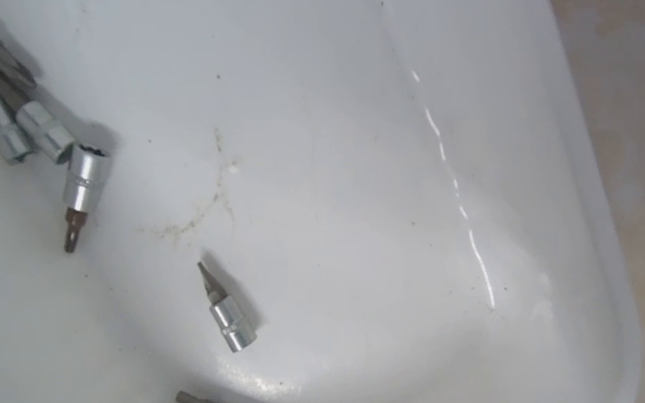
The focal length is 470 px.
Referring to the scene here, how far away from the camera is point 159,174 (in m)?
0.173

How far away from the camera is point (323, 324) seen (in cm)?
17.9

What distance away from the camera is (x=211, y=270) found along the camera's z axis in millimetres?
178

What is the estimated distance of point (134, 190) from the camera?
174 millimetres

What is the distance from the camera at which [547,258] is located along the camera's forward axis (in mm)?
176

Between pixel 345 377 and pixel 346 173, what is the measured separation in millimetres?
75

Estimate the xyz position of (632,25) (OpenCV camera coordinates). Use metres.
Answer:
(0.103, -0.052, 0.169)

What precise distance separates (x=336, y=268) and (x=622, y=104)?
0.369 feet

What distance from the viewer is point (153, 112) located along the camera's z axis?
17.1 centimetres

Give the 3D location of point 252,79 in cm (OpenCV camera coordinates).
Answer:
(-2.4, -3.7, 17.0)

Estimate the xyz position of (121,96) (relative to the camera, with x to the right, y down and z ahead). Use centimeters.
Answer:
(-6.9, -3.2, 17.1)

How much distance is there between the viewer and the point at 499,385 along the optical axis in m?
0.182

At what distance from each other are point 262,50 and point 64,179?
0.083m

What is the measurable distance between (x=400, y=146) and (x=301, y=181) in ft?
0.120

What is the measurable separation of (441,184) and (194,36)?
3.79 inches

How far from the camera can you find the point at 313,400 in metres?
0.183

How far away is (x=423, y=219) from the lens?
17.5cm

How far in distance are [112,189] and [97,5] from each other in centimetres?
5.5
